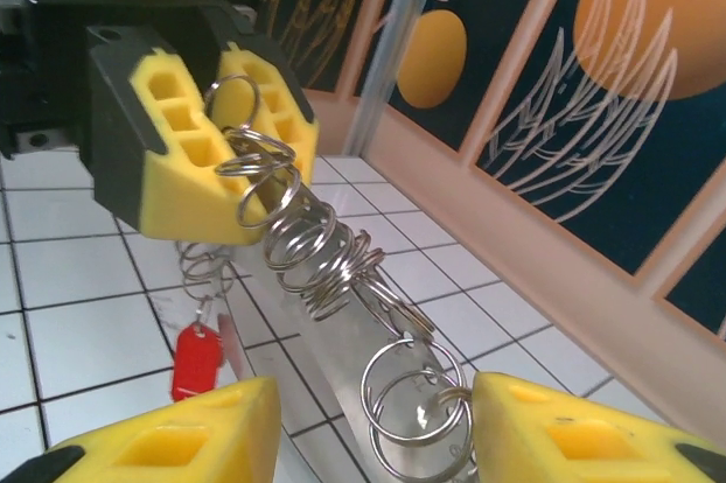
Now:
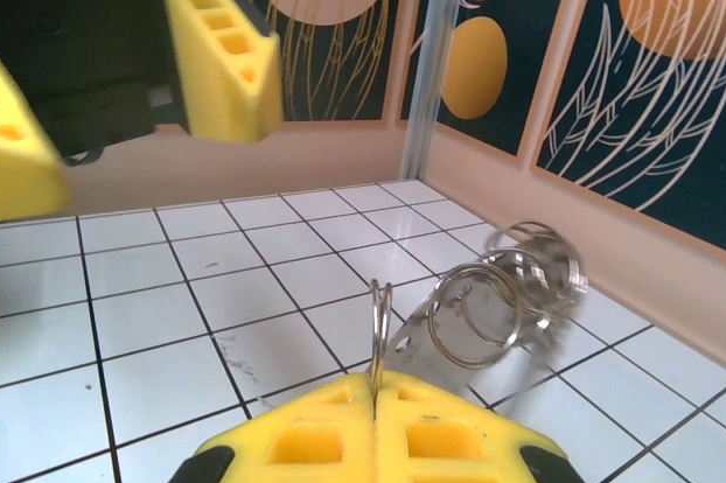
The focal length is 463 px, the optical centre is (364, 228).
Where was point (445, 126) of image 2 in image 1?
[395, 110]
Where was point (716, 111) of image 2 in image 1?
[634, 146]
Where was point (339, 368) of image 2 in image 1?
[273, 338]
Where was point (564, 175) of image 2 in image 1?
[499, 178]
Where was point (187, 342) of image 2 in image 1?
[120, 299]
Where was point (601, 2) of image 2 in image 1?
[558, 25]
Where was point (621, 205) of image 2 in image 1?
[543, 215]
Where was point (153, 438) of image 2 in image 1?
[81, 394]
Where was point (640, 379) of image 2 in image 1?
[536, 372]
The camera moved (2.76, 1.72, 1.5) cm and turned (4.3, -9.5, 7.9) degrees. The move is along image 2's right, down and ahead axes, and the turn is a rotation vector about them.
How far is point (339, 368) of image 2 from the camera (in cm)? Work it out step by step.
In image 1: (273, 338)
Lens distortion: small
Corrected for the turn = (273, 338) rotated by (-4.3, 9.5, -7.9) degrees = (368, 380)
Disparity in x = 368 − 339 = 29 px
Pixels from centre = 368 − 364 = 4 px
Depth = (focal length × move right − pixels from centre × move ahead) / disparity = (463 × 2.76 − 4 × 1.5) / 29 = (1277.88 − 6) / 29 = 1271.88 / 29 = 43.9 cm
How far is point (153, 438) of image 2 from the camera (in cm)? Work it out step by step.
In image 1: (81, 394)
Lens distortion: small
Corrected for the turn = (81, 394) rotated by (-4.3, 9.5, -7.9) degrees = (196, 450)
Disparity in x = 196 − 153 = 43 px
Pixels from centre = 196 − 364 = -168 px
Depth = (focal length × move right − pixels from centre × move ahead) / disparity = (463 × 2.76 − (-168) × 1.5) / 43 = (1277.88 − (-252)) / 43 = 1529.88 / 43 = 35.6 cm
